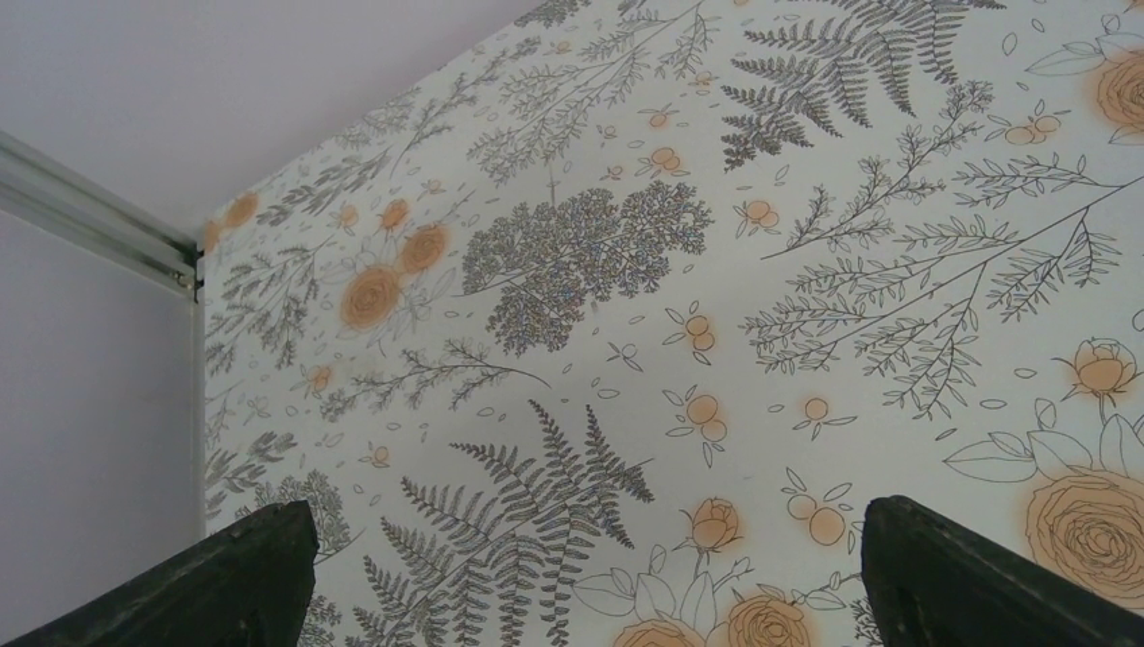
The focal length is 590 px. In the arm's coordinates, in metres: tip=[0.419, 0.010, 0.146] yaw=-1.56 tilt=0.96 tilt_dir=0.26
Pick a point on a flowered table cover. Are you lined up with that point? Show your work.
Flowered table cover: at (688, 289)
Going straight down, the gripper lands at: (718, 580)
Offset right in the picture ≈ 0.001 m
Offset up in the picture ≈ 0.118 m
Picture right, in the arm's axes = (cos(yaw), sin(yaw)) = (cos(-1.56), sin(-1.56)) = (0.011, -1.000)
Picture up, in the arm's axes = (-sin(yaw), cos(yaw)) = (1.000, 0.011)
Move = offset right * picture right + offset up * picture up = 0.001 * (0.011, -1.000) + 0.118 * (1.000, 0.011) = (0.118, 0.000) m
Goal = tip + move = (0.419, 0.010) + (0.118, 0.000) = (0.537, 0.010) m
Distance to move = sqrt(0.118^2 + 0.000^2) = 0.118 m
Lined up (within 0.02 m)? 0.118 >= 0.02, so no
